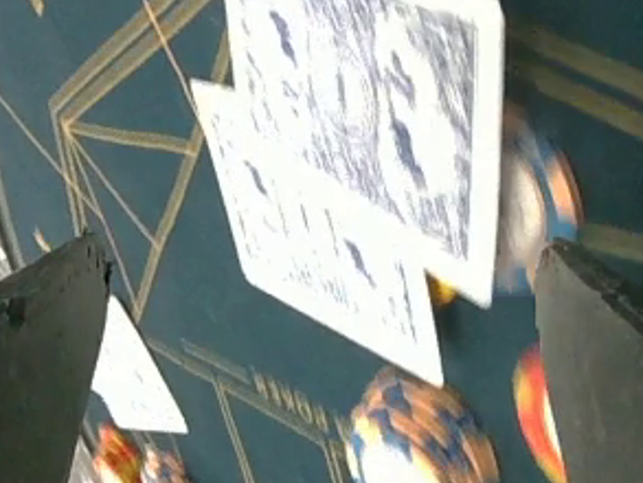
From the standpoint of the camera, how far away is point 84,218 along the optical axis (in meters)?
0.36

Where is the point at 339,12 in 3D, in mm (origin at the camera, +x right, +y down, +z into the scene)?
(4, -48, 177)

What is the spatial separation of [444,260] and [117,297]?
0.21 meters

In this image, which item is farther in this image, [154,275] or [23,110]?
[23,110]

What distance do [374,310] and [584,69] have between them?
0.09 metres

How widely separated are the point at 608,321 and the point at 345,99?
94 millimetres

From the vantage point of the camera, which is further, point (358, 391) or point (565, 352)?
point (358, 391)

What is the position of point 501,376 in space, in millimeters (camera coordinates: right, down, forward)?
(41, 30, 199)

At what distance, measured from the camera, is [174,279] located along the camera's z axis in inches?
12.42

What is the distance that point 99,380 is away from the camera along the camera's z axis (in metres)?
0.44

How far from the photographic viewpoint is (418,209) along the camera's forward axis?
18.4 cm

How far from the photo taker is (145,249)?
0.32m

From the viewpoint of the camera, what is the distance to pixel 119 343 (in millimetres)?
391

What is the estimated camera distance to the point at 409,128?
0.578 feet

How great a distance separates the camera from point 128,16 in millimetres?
252

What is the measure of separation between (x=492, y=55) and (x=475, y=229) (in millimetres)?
38

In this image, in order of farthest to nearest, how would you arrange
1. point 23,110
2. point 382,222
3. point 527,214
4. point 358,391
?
point 23,110, point 358,391, point 382,222, point 527,214

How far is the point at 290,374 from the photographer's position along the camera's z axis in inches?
11.01

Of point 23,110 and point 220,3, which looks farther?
point 23,110

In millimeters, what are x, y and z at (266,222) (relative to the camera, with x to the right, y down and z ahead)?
(-15, -6, 243)

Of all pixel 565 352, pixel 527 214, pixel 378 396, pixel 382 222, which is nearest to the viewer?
pixel 565 352

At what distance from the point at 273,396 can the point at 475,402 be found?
0.333ft

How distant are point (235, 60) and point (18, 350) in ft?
0.40
